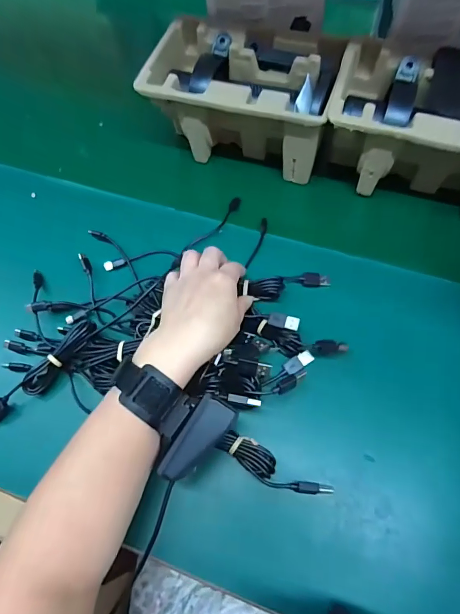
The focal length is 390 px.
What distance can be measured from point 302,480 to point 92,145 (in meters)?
2.564

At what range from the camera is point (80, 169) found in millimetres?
2476

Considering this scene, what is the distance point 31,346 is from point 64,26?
2277 mm

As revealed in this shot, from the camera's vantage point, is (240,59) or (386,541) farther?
(240,59)

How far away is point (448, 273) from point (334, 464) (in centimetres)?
29.1

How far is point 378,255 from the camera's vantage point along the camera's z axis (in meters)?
0.500

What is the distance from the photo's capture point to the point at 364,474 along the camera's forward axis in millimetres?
348

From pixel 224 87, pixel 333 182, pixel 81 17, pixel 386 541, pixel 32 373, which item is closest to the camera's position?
pixel 386 541

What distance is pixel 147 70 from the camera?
45.0cm

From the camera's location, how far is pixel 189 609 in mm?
363

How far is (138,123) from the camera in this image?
248.6 cm

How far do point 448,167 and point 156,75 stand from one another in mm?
354

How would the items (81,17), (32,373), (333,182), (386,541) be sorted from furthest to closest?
(81,17) > (333,182) > (32,373) > (386,541)

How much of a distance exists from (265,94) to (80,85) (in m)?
2.306

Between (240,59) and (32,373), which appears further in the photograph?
(240,59)

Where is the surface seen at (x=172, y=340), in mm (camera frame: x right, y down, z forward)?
(-46, 26, 306)

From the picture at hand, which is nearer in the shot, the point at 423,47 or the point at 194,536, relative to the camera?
the point at 194,536

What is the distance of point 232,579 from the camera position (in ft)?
1.089

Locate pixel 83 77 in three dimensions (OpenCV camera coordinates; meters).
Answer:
(-0.842, -1.313, 2.225)

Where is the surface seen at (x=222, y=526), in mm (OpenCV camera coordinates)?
(-7, 197, 350)

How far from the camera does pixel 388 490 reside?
343 mm

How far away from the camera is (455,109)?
443 millimetres

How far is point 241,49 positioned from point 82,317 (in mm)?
365
